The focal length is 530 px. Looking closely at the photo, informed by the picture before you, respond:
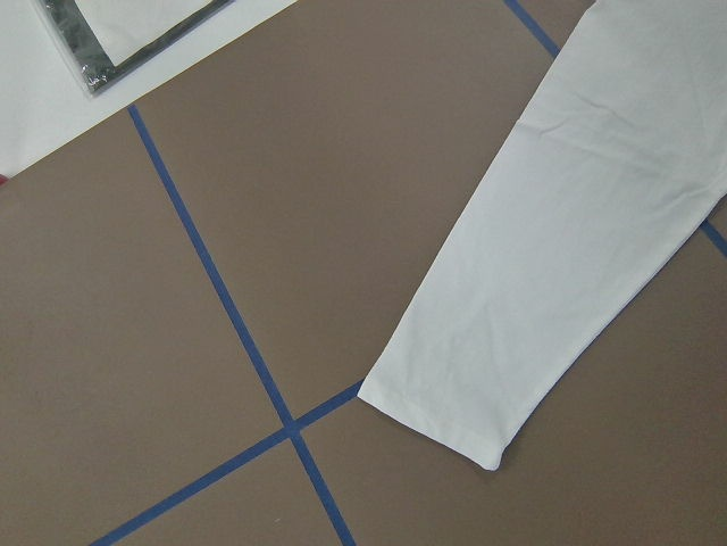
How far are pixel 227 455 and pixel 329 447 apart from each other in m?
0.093

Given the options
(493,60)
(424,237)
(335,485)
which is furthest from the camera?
(493,60)

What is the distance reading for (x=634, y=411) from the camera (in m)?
0.427

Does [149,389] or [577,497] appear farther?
[149,389]

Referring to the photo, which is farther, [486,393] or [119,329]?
[119,329]

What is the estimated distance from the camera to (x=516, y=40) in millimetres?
530

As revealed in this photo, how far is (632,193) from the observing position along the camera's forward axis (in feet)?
1.547

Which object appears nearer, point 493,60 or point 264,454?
point 264,454

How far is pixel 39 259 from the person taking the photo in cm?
55.4

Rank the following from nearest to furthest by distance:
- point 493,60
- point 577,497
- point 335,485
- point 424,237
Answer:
1. point 577,497
2. point 335,485
3. point 424,237
4. point 493,60

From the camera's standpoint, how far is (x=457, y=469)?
43.8cm

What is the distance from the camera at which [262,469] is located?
1.520 feet

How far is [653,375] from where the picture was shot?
1.415 ft

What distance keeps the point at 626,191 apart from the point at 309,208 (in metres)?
0.292

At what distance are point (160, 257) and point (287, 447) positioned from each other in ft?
0.749

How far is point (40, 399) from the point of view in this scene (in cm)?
51.3

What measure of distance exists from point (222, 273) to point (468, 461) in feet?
0.935

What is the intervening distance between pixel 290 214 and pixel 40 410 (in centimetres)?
30.8

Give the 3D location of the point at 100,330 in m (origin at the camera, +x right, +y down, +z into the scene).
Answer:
(-0.261, 0.054, 0.522)

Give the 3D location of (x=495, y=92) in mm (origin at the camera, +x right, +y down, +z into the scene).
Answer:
(129, -180, 519)

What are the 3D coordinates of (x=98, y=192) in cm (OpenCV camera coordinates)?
(-28.4, -8.9, 56.4)

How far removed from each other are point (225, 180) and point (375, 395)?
0.872 ft

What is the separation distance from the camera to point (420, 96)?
53.1 centimetres
